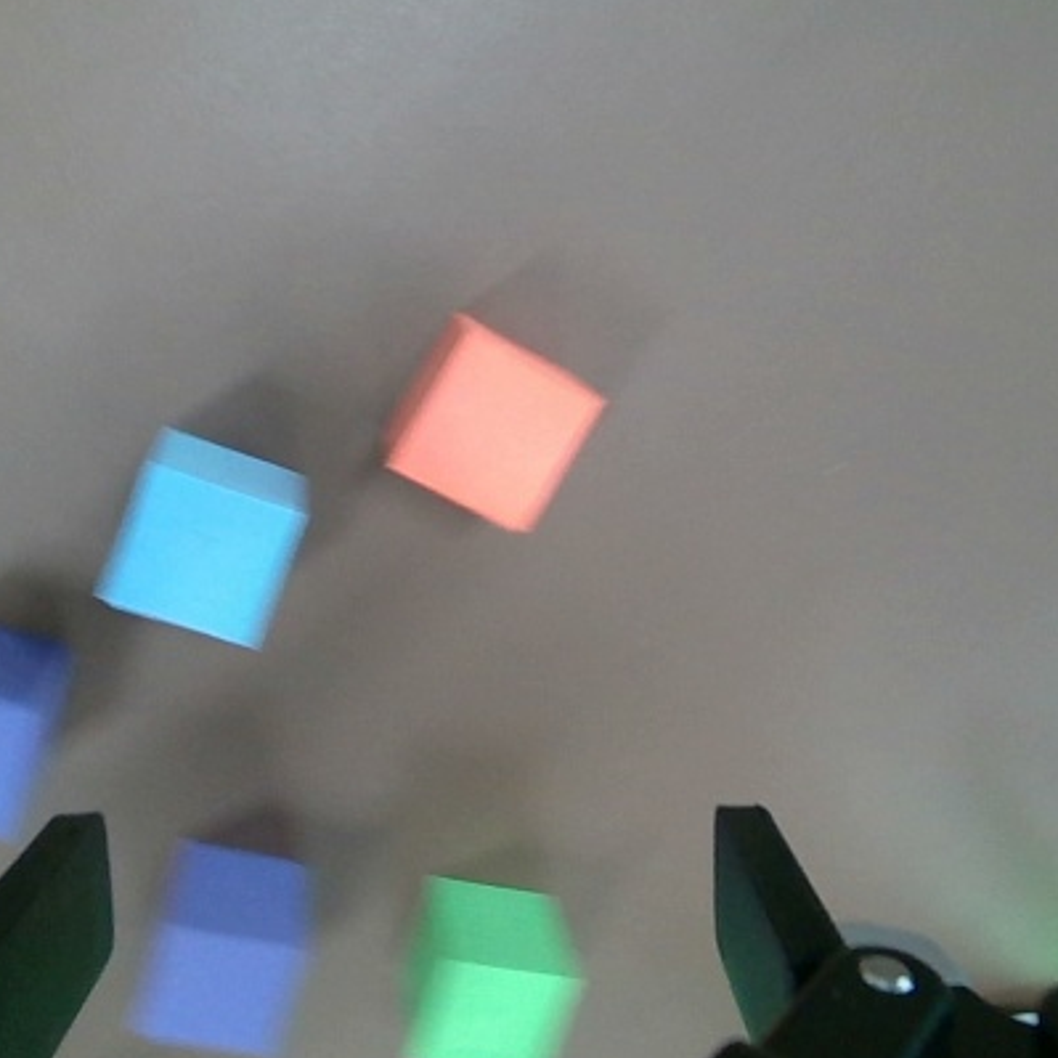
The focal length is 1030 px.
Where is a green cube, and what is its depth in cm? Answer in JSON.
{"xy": [494, 977], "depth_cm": 47.1}
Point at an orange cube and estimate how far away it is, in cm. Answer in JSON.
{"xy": [499, 425], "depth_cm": 40.0}
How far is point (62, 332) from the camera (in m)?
0.421
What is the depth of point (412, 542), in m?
0.469
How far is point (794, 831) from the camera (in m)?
0.547
